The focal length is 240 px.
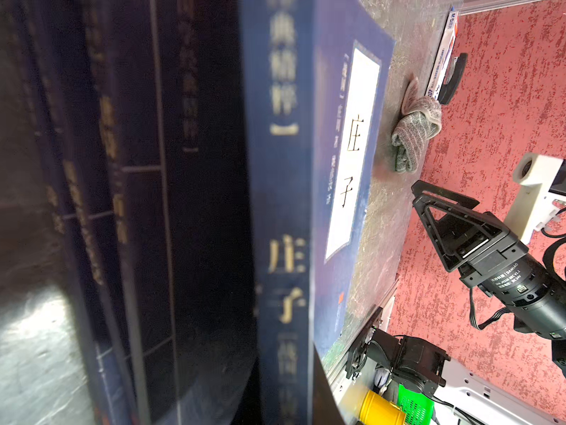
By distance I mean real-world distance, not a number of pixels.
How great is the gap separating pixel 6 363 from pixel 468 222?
13.11 inches

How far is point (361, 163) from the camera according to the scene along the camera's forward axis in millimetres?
127

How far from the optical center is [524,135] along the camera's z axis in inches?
22.74

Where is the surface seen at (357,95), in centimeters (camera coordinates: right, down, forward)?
(3.3, -4.8, 10.4)

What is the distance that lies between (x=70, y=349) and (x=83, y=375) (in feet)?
0.049

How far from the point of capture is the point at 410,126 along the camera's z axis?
1.191 ft

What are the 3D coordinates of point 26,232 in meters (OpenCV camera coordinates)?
(-0.084, 0.006, 0.079)

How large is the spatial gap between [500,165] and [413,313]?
1.552ft

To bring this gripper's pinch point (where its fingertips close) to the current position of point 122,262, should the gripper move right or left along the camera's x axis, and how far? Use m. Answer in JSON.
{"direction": "left", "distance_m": 0.041}

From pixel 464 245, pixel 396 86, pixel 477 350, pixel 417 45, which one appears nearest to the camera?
pixel 464 245

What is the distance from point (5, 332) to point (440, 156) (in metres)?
0.838

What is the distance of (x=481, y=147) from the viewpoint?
24.73 inches

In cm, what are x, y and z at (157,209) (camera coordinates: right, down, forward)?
(-3.2, -0.1, 6.1)

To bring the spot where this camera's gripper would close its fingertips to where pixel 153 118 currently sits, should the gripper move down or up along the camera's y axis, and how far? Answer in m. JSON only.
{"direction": "up", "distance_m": 0.070}

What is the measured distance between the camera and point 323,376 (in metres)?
0.072

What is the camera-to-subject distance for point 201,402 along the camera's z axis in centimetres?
9.1

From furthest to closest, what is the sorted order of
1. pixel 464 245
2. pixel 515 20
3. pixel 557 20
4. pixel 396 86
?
1. pixel 515 20
2. pixel 557 20
3. pixel 396 86
4. pixel 464 245

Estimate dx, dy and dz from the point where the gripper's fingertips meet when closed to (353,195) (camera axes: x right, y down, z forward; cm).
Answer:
(3.6, -5.8, 3.0)

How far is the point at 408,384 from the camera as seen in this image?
1.474 ft

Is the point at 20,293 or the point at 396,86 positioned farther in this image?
the point at 396,86

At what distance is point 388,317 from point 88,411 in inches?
32.90

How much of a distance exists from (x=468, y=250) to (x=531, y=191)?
3.63 inches

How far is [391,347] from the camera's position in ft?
1.622

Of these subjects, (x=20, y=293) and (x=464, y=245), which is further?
(x=464, y=245)

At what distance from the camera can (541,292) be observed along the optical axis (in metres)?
0.254

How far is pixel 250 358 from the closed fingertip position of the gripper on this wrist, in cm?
2.4

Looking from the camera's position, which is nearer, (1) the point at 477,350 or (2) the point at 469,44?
(2) the point at 469,44
